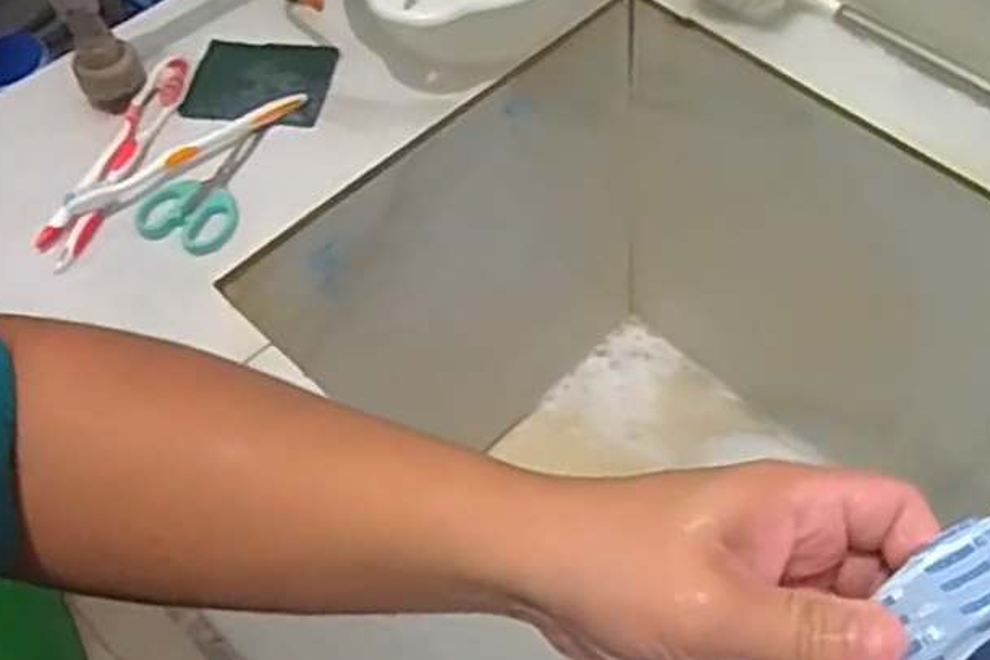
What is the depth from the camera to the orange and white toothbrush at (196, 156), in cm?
69.3
